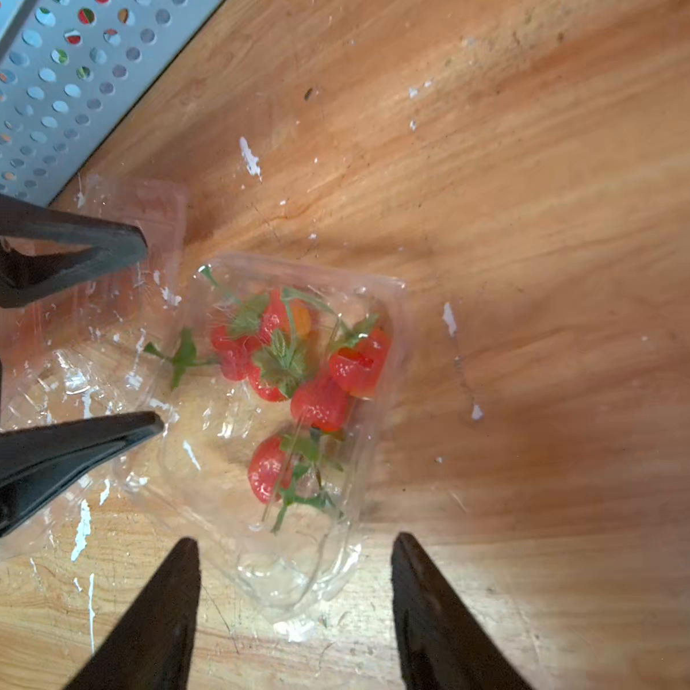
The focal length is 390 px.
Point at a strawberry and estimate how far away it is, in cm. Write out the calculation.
Pixel: (319, 401)
Opposite edges: (296, 390), (347, 411)
Apparent size = sqrt((347 - 296)^2 + (411 - 390)^2) = 55 px
Actual size: about 2.3 cm
Distance from the camera = focal length * actual size / apparent size = 390 * 2.3 / 55 = 16.3 cm
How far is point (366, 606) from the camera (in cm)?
15.1
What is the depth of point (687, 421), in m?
0.111
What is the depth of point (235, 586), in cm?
18.3
